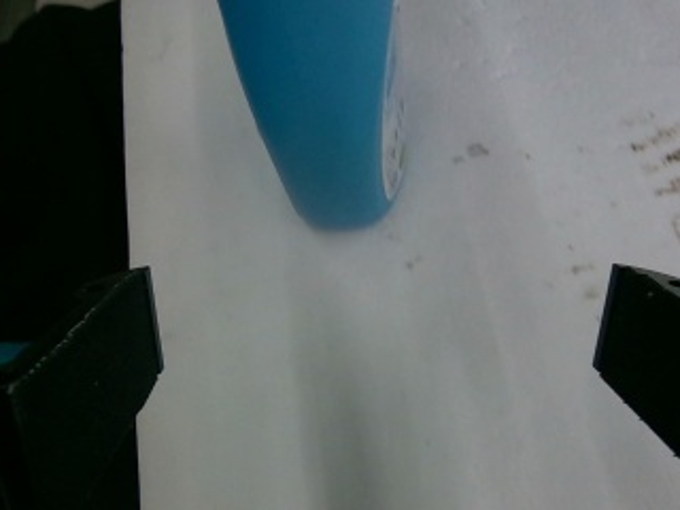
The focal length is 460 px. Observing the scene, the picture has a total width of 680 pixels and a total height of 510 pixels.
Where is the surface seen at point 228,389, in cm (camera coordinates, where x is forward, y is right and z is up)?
(18.1, -4.4, -5.3)

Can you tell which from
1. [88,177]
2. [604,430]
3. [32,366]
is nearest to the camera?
[32,366]

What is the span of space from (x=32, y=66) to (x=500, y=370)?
35.8 centimetres

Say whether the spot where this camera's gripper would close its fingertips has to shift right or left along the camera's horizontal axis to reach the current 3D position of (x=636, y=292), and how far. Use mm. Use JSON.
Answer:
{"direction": "right", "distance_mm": 51}

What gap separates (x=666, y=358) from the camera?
82 millimetres

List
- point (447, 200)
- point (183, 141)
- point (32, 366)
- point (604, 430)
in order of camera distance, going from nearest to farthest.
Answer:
point (32, 366) < point (604, 430) < point (447, 200) < point (183, 141)

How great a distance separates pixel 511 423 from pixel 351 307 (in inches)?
2.81

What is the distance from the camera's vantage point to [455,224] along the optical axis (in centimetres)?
19.2

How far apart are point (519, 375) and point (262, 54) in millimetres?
138

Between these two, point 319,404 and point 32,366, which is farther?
point 319,404

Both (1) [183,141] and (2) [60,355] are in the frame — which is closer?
(2) [60,355]

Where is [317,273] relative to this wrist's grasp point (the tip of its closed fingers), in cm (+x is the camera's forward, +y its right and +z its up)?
(8.0, -1.5, 0.1)

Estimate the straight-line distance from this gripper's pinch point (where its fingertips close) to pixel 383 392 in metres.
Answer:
0.07

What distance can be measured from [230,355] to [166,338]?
0.097 ft

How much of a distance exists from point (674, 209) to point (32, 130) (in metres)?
0.35

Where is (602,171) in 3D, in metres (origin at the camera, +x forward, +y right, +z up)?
(0.193, 0.108, 0.035)

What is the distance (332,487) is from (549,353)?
0.303 ft

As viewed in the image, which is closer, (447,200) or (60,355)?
(60,355)

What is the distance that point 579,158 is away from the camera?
19.6 centimetres

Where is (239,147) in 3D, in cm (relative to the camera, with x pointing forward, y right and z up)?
(21.9, -4.8, 5.1)

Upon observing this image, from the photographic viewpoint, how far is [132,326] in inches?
3.42

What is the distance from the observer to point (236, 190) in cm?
21.1

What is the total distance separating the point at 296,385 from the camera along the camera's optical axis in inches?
7.00

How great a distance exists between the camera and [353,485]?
16.3 centimetres

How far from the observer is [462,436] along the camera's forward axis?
0.16 m

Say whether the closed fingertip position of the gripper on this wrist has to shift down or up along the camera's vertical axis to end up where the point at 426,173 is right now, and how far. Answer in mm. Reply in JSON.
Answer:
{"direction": "up", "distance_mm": 44}

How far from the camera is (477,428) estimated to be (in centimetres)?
16.5
